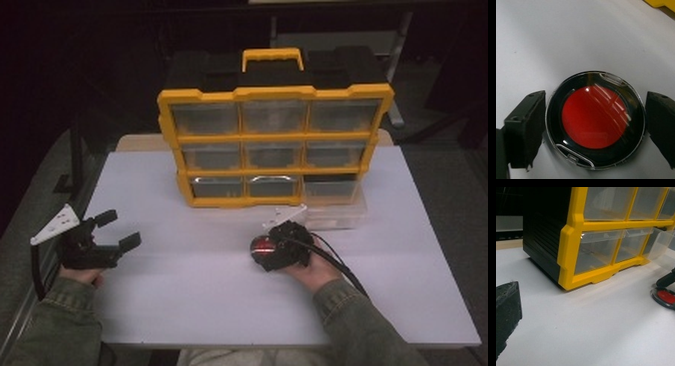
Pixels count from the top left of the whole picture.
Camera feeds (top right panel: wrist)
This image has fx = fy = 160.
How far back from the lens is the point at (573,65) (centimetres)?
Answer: 12.6 cm
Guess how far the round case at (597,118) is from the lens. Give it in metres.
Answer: 0.100 m
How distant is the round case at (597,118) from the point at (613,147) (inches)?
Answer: 0.8 in
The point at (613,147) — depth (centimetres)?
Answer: 9.4 cm
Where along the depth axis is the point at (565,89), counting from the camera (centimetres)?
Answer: 10.8 cm
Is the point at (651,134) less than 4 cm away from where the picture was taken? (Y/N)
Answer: N
